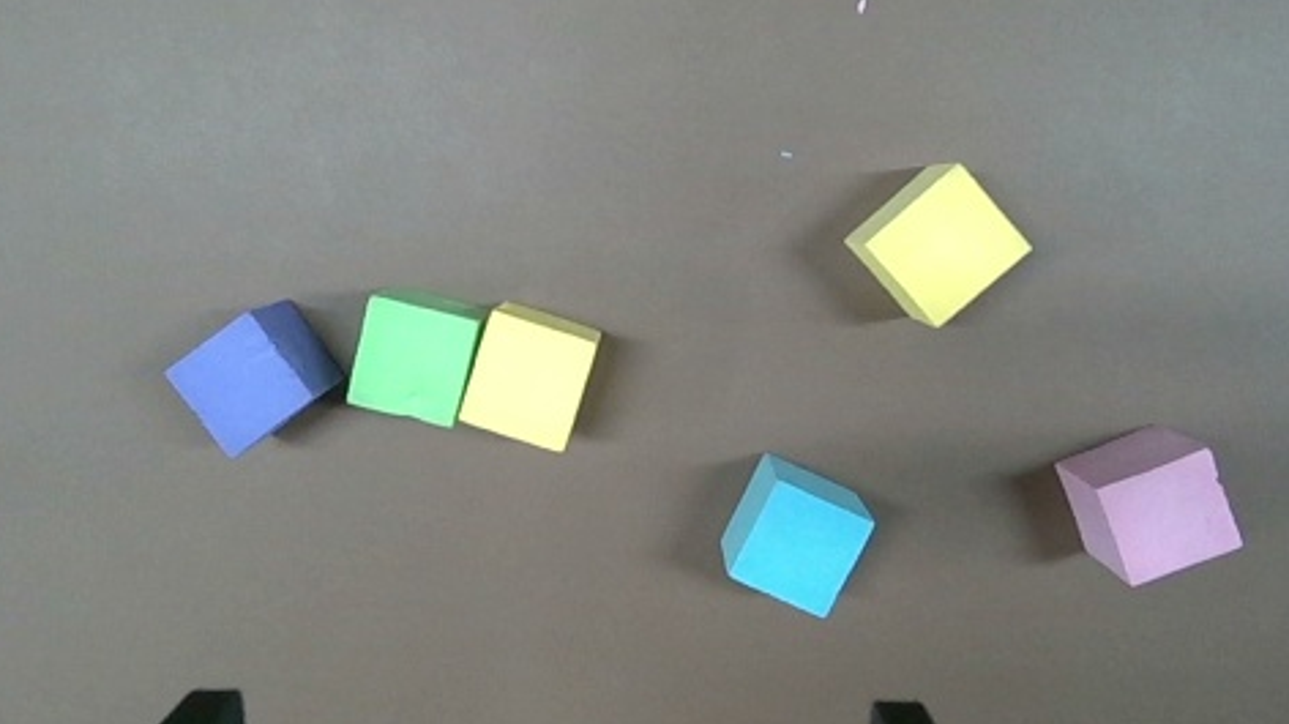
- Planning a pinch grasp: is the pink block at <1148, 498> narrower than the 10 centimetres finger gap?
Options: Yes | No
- Yes
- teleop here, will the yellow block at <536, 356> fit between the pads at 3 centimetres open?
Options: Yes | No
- No
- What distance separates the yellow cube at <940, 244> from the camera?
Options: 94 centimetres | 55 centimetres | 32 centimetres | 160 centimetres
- 55 centimetres
